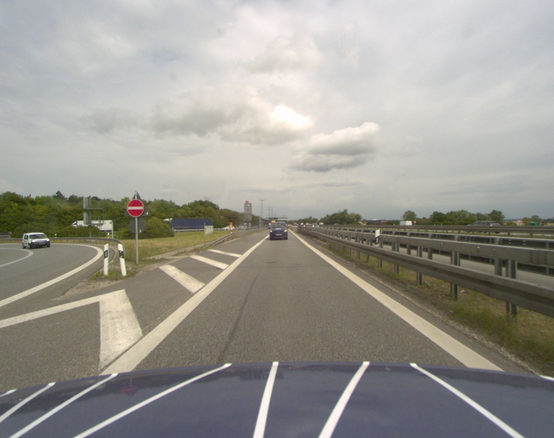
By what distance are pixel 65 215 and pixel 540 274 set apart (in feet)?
296

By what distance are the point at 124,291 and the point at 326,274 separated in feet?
19.2

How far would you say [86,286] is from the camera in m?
7.93

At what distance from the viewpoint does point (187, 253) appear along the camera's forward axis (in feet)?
56.0

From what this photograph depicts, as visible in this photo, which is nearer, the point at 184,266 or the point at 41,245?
the point at 184,266

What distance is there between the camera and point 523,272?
3.43 m

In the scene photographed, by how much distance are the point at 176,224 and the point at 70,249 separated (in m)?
51.6

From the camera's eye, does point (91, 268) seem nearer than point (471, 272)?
No

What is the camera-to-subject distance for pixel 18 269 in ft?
42.9

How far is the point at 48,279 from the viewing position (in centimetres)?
950

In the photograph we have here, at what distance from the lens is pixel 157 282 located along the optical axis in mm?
8062

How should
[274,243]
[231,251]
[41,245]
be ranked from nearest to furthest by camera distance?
[231,251] < [274,243] < [41,245]

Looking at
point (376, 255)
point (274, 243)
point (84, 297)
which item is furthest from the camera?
point (274, 243)

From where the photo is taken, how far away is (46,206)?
7095 centimetres

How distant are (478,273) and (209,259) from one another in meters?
10.8

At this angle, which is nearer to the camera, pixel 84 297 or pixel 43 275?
pixel 84 297

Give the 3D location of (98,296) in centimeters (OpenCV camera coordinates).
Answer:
(-445, 194, 659)

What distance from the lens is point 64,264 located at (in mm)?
13893

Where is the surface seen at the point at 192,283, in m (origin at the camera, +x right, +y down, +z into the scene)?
(-2.50, 1.89, 7.81)

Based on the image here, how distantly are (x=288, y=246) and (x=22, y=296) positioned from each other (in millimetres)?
14416

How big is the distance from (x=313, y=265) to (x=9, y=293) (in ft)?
31.3

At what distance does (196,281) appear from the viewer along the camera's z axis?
26.1 feet

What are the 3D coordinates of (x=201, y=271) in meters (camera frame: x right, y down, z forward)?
(-2.75, 1.91, 9.64)
